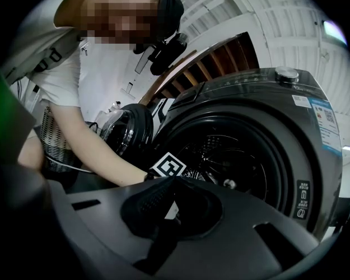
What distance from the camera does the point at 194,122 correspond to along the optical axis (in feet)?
0.864

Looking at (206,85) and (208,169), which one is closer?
(206,85)

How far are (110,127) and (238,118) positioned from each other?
49.1 cm

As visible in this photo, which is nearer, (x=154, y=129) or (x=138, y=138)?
(x=138, y=138)

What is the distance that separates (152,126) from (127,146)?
148 mm

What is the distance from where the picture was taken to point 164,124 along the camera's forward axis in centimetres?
36.8

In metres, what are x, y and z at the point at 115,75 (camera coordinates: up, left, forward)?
(2.200, 2.060, 2.074)

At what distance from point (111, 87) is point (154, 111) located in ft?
11.105

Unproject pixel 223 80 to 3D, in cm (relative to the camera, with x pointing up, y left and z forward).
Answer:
(19.9, -16.2, 22.5)

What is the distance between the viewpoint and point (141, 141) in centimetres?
35.9

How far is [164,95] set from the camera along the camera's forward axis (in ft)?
5.192

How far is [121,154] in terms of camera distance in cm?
35.8

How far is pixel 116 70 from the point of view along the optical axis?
6.218 ft

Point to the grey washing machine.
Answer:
(266, 108)

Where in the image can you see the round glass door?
(124, 130)

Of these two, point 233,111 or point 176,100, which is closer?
point 233,111

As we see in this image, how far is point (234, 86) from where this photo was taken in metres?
0.181

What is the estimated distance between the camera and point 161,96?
5.421 feet

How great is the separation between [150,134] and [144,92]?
4319 millimetres
